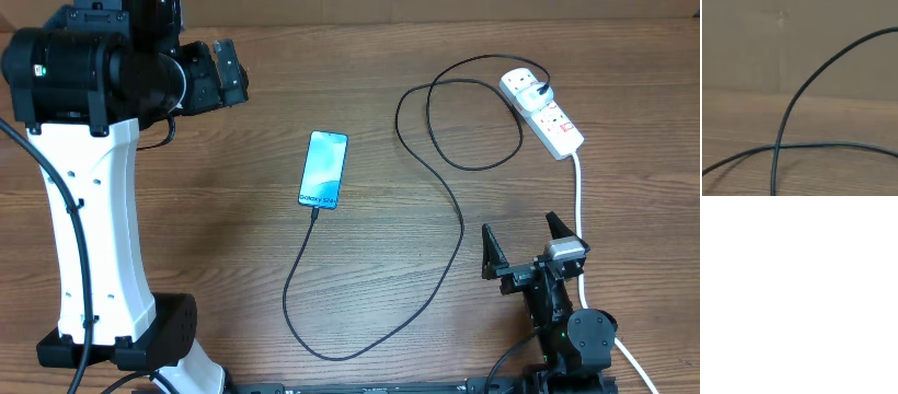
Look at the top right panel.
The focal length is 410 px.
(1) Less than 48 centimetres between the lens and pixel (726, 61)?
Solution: No.
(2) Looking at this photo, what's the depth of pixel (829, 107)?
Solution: ~60.8 centimetres.
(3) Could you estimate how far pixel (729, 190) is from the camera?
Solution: ~42.6 centimetres.
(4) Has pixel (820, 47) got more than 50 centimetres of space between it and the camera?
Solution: Yes.
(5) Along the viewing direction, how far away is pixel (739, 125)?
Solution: ~56.0 centimetres.
